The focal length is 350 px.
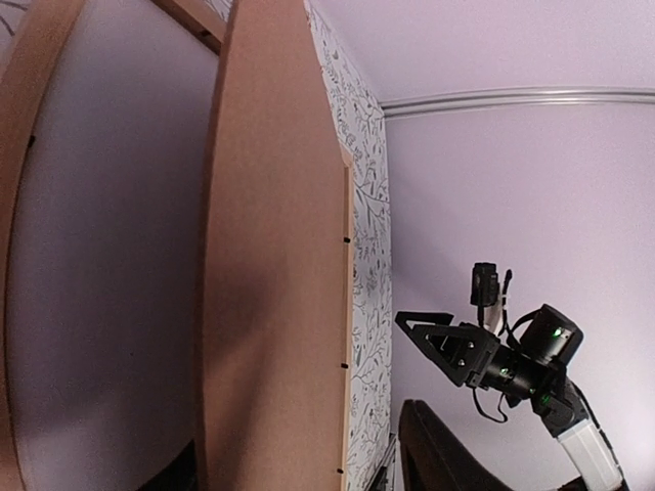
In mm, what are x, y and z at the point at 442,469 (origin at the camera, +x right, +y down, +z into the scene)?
(26, 50, 62)

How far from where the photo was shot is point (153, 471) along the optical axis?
14.1 centimetres

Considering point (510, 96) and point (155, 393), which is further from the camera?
point (510, 96)

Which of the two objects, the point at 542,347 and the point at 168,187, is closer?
the point at 168,187

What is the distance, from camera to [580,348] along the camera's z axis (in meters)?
0.561

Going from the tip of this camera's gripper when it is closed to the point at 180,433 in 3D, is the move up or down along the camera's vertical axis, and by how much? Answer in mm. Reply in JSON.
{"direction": "down", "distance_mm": 56}

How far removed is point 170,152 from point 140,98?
0.034m

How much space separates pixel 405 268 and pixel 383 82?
0.378 metres

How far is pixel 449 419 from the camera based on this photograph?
64.7cm

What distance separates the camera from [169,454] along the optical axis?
0.504ft

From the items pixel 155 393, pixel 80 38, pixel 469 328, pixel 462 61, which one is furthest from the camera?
pixel 462 61

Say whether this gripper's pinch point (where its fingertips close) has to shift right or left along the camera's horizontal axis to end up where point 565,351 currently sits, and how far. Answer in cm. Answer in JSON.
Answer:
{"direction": "right", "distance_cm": 29.4}

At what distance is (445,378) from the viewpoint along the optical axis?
25.73 inches

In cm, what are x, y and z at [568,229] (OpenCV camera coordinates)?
(49.3, -2.2, 58.7)

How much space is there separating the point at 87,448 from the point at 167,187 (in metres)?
0.136

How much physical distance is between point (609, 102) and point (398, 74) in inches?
19.31

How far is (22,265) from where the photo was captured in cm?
9.7

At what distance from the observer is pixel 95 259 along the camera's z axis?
12.9 centimetres

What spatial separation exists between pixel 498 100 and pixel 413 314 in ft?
1.659

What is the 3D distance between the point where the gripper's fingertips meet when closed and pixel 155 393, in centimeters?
10.8

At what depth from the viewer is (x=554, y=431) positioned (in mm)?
336

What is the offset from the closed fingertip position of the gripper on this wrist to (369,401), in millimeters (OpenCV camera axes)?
(72, 205, 421)

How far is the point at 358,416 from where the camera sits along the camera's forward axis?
0.459m

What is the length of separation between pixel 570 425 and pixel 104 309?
1.653 feet

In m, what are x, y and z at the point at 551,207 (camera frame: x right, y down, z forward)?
(0.459, -0.068, 0.603)

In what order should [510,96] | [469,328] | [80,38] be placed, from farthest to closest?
[510,96] → [469,328] → [80,38]

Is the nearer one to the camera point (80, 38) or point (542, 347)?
point (80, 38)
